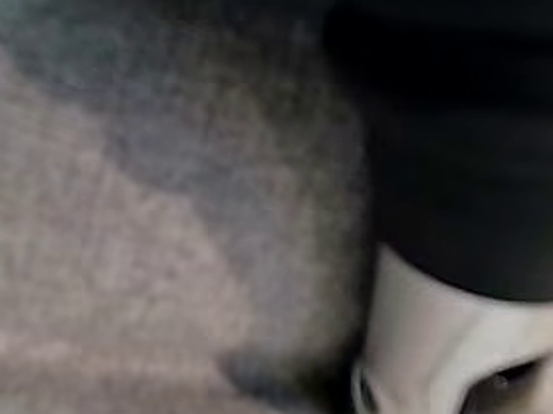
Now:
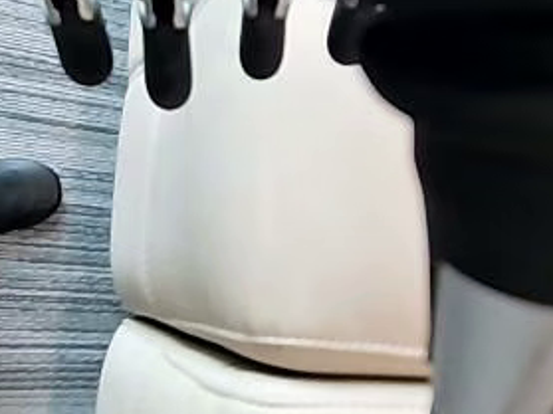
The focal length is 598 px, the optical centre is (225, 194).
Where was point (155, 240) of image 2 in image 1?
hidden
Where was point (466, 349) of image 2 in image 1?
on the gripper
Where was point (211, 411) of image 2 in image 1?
out of view
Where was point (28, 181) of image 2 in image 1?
out of view
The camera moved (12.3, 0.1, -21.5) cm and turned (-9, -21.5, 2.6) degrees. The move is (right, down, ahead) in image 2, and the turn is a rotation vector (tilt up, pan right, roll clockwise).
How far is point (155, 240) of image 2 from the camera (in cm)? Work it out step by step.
In image 1: hidden, so can't triangulate
Depth by eye ≈ 35.5 cm
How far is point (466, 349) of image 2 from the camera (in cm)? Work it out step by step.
In image 1: it moves with the camera, so can't triangulate
Depth by eye ≈ 7.2 cm
